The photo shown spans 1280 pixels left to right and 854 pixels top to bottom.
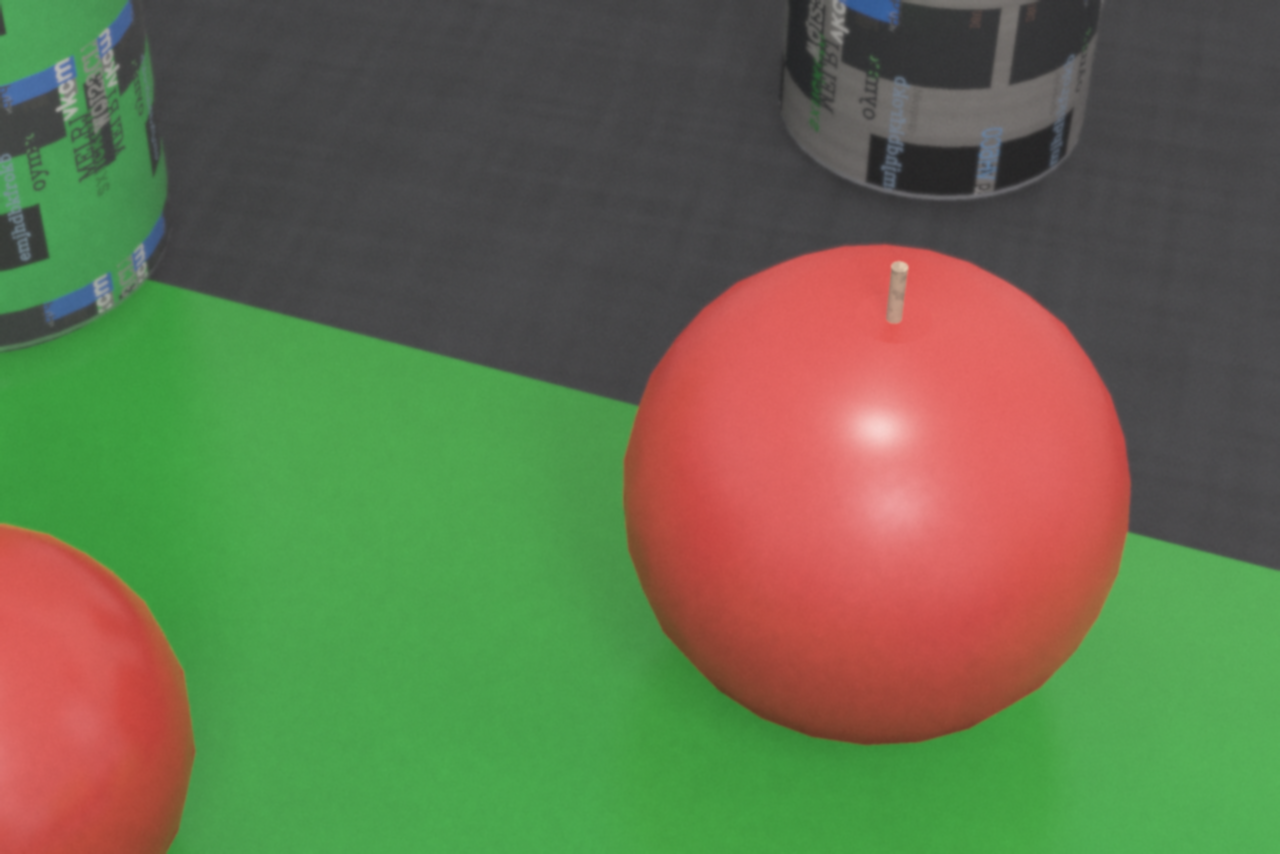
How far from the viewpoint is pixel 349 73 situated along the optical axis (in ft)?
1.814

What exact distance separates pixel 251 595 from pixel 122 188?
0.293ft

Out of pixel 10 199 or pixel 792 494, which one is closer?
pixel 792 494

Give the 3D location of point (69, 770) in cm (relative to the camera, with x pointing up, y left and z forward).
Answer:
(-4.8, 7.9, 34.4)

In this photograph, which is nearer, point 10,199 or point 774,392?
point 774,392

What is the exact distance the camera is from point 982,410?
369mm

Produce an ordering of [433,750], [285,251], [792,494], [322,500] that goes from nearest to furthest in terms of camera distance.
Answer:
[792,494], [433,750], [322,500], [285,251]

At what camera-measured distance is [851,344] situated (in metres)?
0.375

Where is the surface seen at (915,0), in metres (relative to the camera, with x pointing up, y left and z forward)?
(0.084, -0.054, 0.485)

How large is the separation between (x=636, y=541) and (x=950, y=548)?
55mm

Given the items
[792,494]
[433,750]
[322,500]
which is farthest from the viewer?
[322,500]

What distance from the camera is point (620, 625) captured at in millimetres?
433

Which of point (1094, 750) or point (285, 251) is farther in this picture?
point (285, 251)

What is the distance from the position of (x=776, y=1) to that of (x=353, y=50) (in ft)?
0.325

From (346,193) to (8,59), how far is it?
0.100 metres

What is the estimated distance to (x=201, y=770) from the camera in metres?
0.408

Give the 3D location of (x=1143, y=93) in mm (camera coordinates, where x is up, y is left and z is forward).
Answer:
(75, -112, 552)

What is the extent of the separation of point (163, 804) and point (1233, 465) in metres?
0.215

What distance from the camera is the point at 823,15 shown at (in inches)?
19.75

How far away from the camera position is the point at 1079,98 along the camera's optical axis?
1.703ft

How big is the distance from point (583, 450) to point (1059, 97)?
129 millimetres

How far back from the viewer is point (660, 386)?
0.393 metres

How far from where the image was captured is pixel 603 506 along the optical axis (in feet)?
1.491
